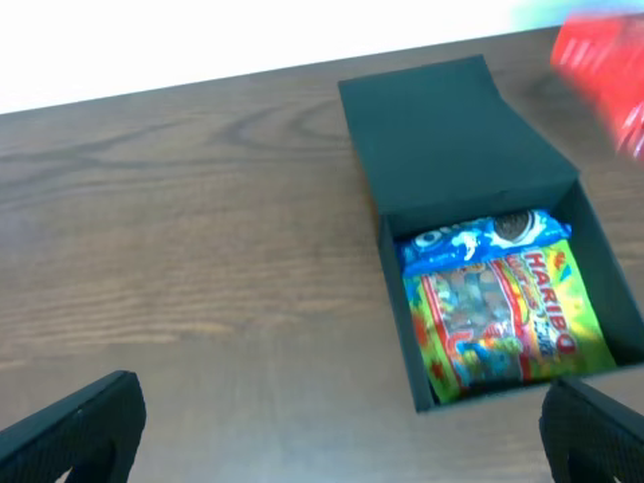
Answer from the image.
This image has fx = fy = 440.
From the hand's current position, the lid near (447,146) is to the right.
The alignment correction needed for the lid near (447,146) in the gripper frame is 12.4 cm right and 5.0 cm down.
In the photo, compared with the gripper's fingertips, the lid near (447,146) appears higher.
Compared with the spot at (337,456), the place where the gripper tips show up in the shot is higher.
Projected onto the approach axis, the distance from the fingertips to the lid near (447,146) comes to 42.4 cm.
